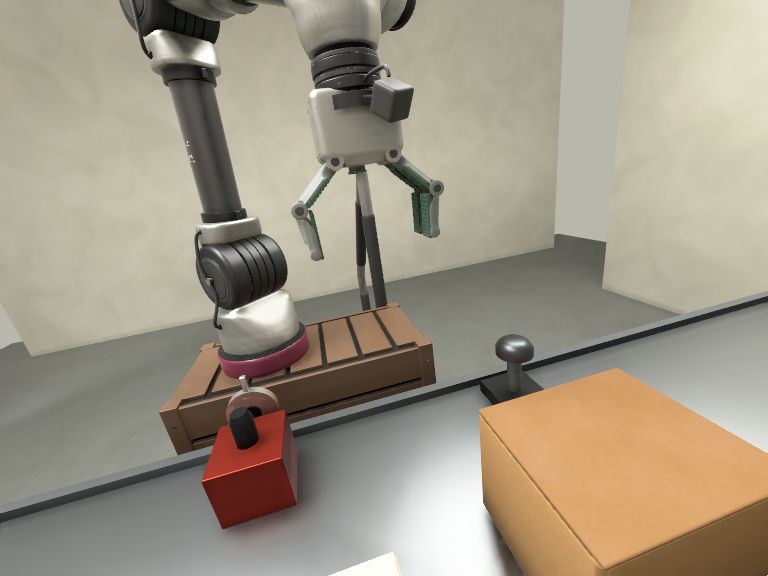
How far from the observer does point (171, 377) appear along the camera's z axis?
93.50 inches

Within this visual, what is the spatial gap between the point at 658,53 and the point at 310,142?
9.029 feet

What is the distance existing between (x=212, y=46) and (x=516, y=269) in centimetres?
358.0

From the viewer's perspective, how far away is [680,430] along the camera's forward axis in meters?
0.27

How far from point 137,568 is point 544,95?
15.151ft

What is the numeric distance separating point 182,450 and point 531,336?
2.17 m

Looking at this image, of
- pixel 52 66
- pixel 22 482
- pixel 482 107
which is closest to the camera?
pixel 22 482

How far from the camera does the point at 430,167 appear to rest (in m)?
3.54

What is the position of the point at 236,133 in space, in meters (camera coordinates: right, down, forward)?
(-1.399, -1.465, 3.000)

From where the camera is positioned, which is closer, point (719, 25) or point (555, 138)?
point (719, 25)

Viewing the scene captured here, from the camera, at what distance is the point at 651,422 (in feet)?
0.94

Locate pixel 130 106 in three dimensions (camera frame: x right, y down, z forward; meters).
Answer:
(-2.207, -1.580, 2.754)

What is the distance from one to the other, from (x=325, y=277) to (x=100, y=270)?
2.15 metres

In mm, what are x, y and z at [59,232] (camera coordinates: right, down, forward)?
(-2969, -508, 2894)

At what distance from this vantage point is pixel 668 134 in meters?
2.08

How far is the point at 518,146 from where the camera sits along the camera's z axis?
3711 mm

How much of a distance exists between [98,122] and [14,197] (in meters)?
0.98

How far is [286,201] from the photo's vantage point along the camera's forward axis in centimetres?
327.9

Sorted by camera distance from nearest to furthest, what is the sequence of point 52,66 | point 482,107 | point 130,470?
point 130,470, point 52,66, point 482,107

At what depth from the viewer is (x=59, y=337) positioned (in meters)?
3.14

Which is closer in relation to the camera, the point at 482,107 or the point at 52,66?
the point at 52,66

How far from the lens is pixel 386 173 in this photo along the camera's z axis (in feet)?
11.28

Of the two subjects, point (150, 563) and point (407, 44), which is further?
point (407, 44)
